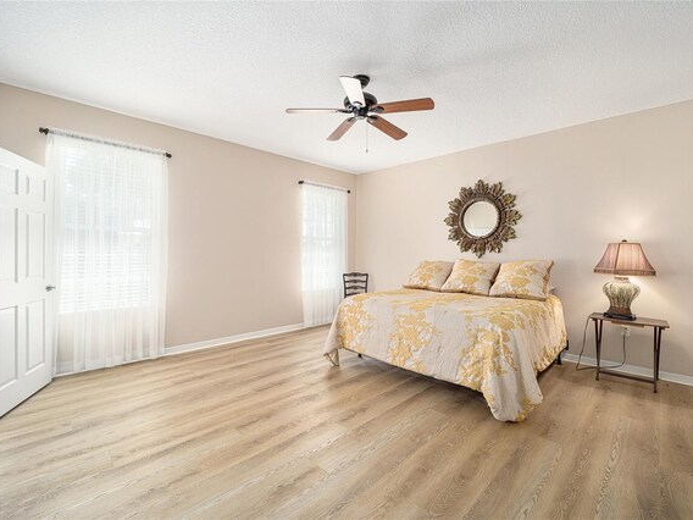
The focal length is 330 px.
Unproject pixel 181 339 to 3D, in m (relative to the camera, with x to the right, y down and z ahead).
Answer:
(-1.95, 0.95, 4.00)

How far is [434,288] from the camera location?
13.4ft

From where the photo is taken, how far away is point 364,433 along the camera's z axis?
7.15 feet

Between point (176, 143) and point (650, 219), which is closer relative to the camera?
point (650, 219)

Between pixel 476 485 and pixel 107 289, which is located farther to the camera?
pixel 107 289

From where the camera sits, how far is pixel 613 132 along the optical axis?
3.37 m

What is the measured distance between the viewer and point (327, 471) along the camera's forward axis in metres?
1.80

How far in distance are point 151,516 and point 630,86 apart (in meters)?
4.41

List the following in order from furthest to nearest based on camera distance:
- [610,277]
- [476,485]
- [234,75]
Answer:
[610,277], [234,75], [476,485]

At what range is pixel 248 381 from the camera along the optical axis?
121 inches

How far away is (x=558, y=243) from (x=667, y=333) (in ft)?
4.23

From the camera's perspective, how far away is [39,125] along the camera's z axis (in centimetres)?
315

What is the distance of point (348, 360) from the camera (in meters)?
3.70

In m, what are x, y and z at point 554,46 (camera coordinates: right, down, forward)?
(1.46, -1.49, 2.27)

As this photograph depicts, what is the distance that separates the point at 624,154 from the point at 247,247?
4.49 m

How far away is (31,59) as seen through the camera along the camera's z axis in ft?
8.61

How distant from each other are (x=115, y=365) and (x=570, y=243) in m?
5.07

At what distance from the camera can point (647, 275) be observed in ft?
9.55

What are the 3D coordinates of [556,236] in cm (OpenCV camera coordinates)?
(245, -27, 375)

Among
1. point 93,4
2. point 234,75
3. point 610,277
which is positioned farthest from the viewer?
point 610,277

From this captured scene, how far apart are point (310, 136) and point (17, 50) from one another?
253cm

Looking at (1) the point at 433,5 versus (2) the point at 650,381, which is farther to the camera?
(2) the point at 650,381

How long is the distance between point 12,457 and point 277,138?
143 inches
